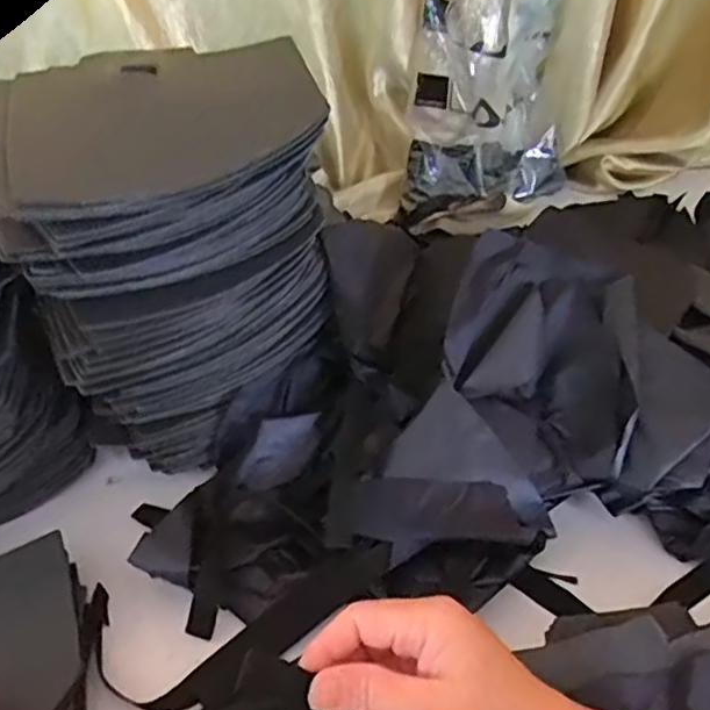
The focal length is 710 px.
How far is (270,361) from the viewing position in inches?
23.79

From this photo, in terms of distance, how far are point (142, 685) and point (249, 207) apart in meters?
0.358

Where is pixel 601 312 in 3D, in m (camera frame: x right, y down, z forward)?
(0.200, -0.035, 0.578)

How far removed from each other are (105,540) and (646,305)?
0.495m

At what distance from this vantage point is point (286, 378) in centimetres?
61.4

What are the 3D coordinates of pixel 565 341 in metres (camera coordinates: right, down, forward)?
(0.172, -0.011, 0.581)

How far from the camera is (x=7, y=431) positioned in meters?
0.543

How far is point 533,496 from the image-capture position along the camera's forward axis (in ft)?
1.764

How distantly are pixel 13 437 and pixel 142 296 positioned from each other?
15.1 cm

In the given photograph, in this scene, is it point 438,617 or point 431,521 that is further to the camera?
point 431,521

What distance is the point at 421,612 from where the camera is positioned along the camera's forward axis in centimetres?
33.2

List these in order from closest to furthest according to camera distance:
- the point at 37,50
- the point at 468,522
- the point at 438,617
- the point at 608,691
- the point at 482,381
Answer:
the point at 438,617, the point at 608,691, the point at 468,522, the point at 482,381, the point at 37,50

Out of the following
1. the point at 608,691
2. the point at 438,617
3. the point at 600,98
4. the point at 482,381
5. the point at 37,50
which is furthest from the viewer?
the point at 600,98

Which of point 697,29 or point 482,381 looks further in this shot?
point 697,29

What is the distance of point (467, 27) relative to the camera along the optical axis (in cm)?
89.9

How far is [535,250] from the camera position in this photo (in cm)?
60.1

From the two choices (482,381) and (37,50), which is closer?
(482,381)

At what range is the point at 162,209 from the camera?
46.6 cm

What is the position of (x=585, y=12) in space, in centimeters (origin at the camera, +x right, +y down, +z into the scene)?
(27.7, -41.3, 85.7)

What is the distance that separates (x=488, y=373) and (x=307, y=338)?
0.513 ft

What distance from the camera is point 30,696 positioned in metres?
0.462

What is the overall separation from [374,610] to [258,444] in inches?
11.07

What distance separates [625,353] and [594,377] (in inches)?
1.19
